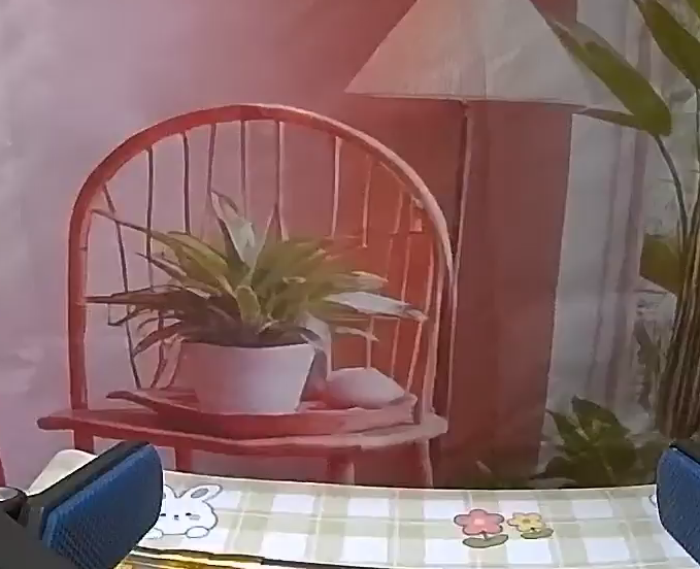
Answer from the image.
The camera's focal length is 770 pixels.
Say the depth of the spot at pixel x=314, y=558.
about 57.9 centimetres
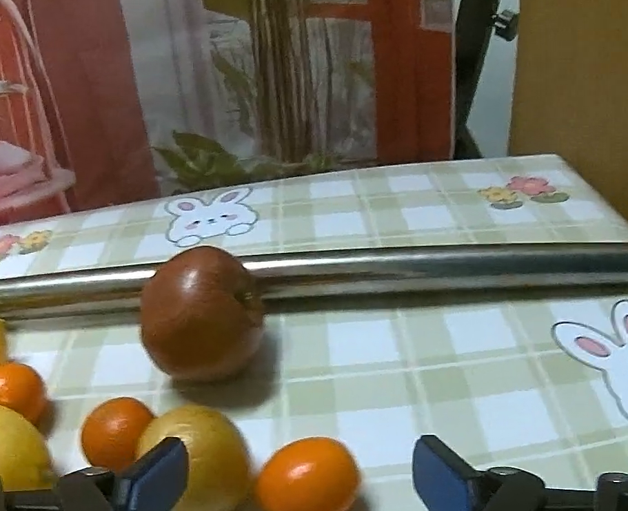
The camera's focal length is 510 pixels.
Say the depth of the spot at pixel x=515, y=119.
about 49.5 centimetres
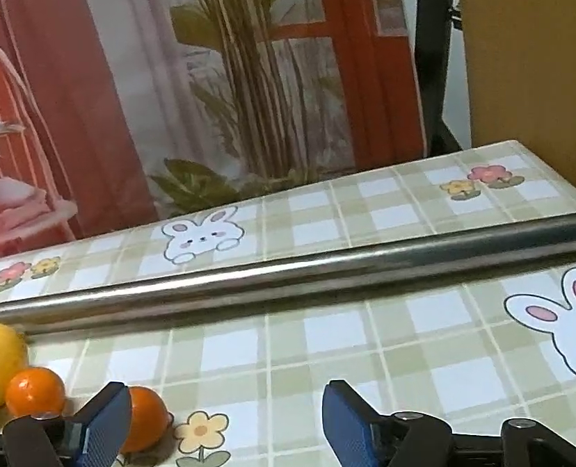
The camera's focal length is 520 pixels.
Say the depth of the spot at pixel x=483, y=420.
about 23.1 centimetres
